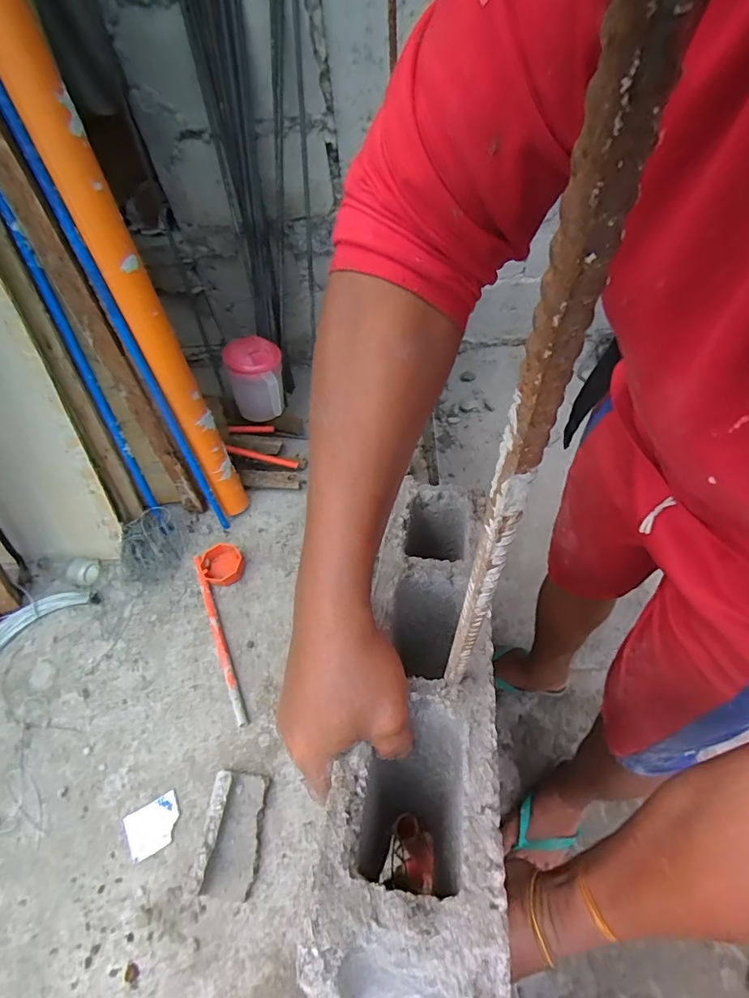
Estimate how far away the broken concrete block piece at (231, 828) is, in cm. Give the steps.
Edges: (246, 772), (220, 900)
True span ≈ 25.3 cm
Span in pixels = √((246 - 220)² + (900 - 772)²) = 131 px
Focal length ≈ 460 px
Distance = focal length · true span / span in pixels = 460 · 25.3 / 131 = 88.8 cm
